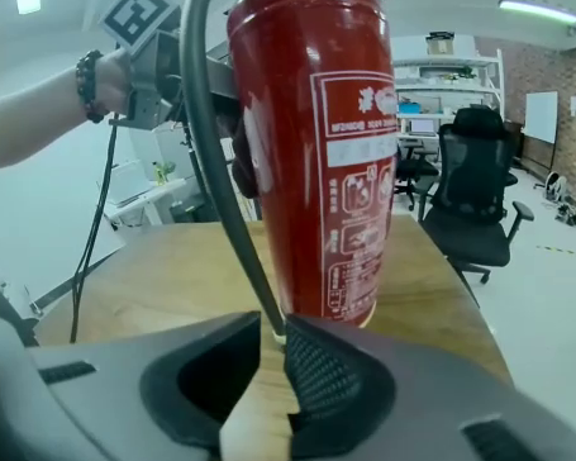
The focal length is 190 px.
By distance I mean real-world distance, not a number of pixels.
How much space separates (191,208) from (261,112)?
1.700m

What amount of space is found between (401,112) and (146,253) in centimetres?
323.6

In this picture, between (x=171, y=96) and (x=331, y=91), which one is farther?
(x=171, y=96)

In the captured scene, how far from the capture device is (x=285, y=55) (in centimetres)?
8.0

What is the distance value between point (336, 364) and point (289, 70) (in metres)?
0.143

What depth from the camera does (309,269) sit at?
0.159m

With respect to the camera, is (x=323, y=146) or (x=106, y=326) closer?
(x=323, y=146)

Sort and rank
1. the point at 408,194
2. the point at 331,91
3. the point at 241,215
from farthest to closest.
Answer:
the point at 408,194
the point at 241,215
the point at 331,91

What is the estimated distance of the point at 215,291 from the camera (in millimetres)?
381

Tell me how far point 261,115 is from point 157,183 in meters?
1.645

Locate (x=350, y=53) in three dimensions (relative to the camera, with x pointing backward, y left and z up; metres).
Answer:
(-0.077, -0.036, 0.094)

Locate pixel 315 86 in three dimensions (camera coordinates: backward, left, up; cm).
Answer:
(-8.7, -1.7, 7.7)

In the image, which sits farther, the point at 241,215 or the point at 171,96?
the point at 171,96

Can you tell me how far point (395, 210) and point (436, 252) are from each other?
1.846 metres

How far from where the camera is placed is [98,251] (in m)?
1.585

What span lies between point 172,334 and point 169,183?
1.574 metres

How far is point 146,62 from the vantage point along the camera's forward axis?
108 mm

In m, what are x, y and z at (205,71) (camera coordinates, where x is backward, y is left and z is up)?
(-0.072, 0.040, 0.079)

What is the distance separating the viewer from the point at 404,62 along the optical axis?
6.600ft

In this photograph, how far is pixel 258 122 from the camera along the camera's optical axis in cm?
11.3

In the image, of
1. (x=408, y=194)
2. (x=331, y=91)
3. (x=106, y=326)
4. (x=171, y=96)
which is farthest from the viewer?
(x=408, y=194)

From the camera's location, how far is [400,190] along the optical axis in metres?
2.172

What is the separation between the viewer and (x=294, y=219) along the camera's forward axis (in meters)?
0.139
